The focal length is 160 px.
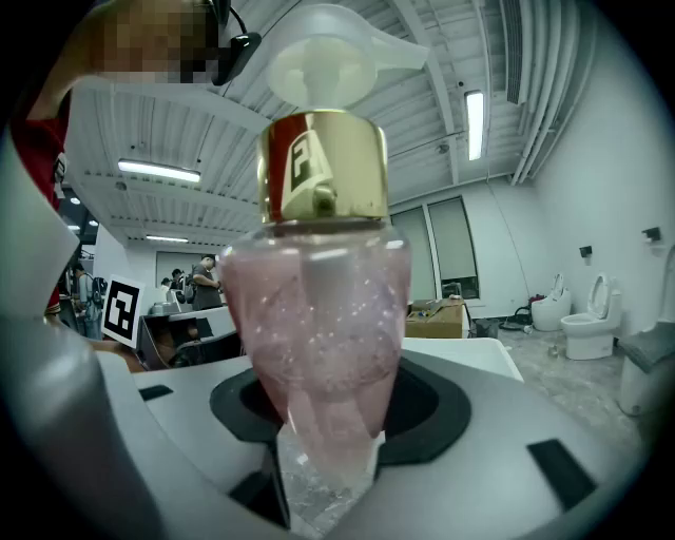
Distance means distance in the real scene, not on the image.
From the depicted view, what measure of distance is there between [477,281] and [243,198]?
5127 mm

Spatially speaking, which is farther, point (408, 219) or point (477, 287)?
point (408, 219)

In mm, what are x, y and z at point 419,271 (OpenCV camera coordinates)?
(1823, 96, 3456)

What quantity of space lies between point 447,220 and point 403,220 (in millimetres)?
1047

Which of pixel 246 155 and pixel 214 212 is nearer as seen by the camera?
pixel 246 155

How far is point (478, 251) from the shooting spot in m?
2.577

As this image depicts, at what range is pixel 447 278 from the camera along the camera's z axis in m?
3.025

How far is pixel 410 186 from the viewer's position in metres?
3.159

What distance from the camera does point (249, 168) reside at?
2129 mm

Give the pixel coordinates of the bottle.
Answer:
(321, 315)

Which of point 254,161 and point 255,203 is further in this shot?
point 255,203

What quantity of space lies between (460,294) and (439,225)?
1.569m

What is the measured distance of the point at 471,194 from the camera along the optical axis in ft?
8.569

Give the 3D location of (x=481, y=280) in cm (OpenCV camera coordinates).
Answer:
(277.8, 24.8, 252.7)

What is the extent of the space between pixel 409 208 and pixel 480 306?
267.1cm

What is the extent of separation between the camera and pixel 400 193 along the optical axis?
136.33 inches

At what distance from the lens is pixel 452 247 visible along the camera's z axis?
2.964 m

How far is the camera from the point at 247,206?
3.136m
